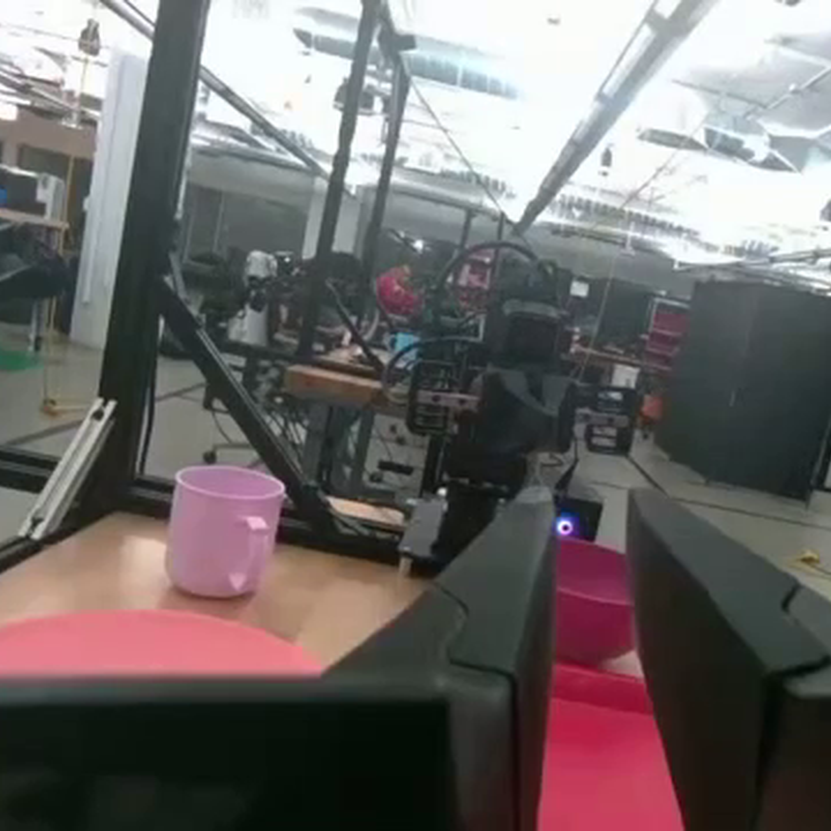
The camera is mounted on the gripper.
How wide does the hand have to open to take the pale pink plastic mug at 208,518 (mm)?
I'd put it at 82 millimetres.
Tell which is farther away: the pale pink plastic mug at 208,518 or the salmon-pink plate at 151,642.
The pale pink plastic mug, it's more distant.
